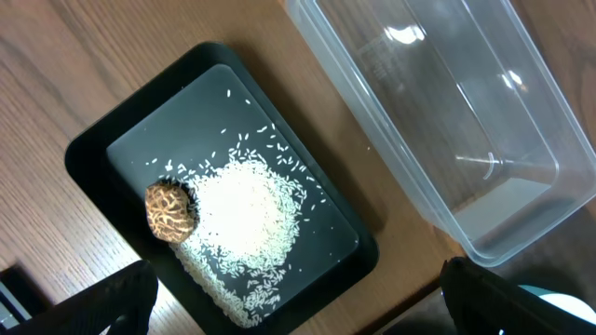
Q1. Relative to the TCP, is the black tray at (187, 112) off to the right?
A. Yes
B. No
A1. B

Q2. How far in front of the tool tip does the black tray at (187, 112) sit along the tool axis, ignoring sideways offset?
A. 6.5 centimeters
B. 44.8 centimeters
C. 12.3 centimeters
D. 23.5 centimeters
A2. D

